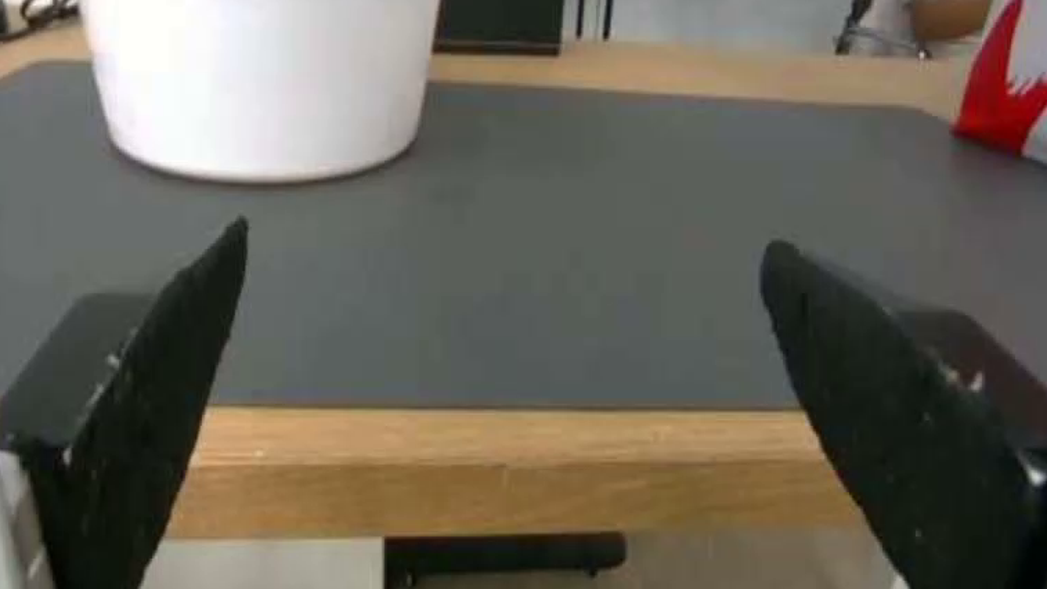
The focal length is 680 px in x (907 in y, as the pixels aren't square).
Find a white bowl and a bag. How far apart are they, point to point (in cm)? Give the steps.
White bowl: pixel (251, 61), depth ≈ 34.4 cm
Bag: pixel (1039, 98), depth ≈ 48.0 cm
Gap across the image ≈ 52.7 cm
Depth gap = 48.0 - 34.4 = 13.6 cm
Straight-line distance = √(gap across the image² + depth gap²) = √(52.7² + 13.6²) = 54.4 cm
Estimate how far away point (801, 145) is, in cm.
50.0
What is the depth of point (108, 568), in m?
0.087
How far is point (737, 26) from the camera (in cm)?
303.5
